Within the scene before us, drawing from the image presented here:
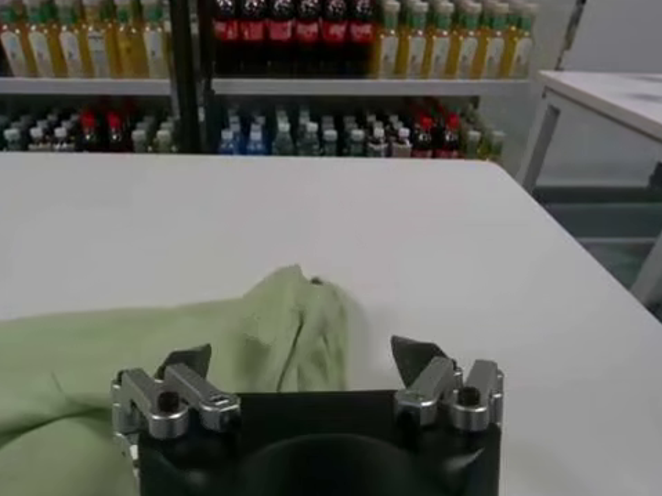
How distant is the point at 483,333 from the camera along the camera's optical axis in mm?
348

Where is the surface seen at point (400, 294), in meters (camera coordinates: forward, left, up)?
(0.379, -0.055, -0.038)

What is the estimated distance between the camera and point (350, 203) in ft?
1.660

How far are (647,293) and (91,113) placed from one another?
56.10 inches

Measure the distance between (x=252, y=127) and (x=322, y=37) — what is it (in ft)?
1.053

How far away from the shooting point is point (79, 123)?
1.294 m

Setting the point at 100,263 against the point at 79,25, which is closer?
the point at 100,263

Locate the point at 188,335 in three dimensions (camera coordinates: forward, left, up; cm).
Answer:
(30.7, 9.8, -6.0)

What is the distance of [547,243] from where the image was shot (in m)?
0.464

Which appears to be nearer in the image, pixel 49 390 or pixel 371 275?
pixel 49 390

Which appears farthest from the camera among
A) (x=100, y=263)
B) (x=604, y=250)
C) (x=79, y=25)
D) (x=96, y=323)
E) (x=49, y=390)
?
(x=604, y=250)

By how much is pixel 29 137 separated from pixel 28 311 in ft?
3.950

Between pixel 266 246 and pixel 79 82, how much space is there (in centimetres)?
104.8

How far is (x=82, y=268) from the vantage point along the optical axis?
37.4 cm

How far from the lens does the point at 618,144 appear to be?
226.8cm

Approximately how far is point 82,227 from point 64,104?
1245mm

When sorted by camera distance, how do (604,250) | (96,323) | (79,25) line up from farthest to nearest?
(604,250), (79,25), (96,323)

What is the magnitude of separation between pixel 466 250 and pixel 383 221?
0.087 meters

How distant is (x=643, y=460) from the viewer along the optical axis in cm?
27.1

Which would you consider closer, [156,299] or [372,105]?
[156,299]

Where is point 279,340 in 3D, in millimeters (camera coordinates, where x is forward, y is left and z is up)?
(289, 33, -59)

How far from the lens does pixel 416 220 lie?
0.486 m

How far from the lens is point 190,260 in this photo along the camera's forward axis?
396 mm
